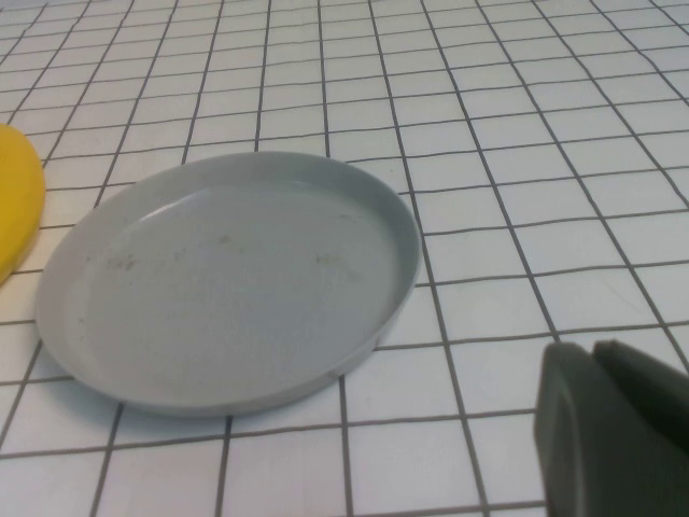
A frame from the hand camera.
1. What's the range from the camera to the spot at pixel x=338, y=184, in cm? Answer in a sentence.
Looking through the camera, the spot at pixel x=338, y=184 is about 37.9 cm away.
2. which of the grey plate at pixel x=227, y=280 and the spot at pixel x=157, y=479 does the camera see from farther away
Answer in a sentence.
Depth comparison of the grey plate at pixel x=227, y=280 and the spot at pixel x=157, y=479: the farther is the grey plate at pixel x=227, y=280.
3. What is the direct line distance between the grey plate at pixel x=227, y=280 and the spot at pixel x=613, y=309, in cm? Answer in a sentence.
The spot at pixel x=613, y=309 lies at a distance from the grey plate at pixel x=227, y=280 of about 18.6 cm.
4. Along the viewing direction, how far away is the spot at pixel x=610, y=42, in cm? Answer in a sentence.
Seen from the camera, the spot at pixel x=610, y=42 lies at a depth of 50.4 cm.
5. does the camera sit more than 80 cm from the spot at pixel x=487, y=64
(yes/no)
No.
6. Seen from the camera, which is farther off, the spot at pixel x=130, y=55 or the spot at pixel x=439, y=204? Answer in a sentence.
Of the spot at pixel x=130, y=55 and the spot at pixel x=439, y=204, the one farther from the camera is the spot at pixel x=130, y=55.
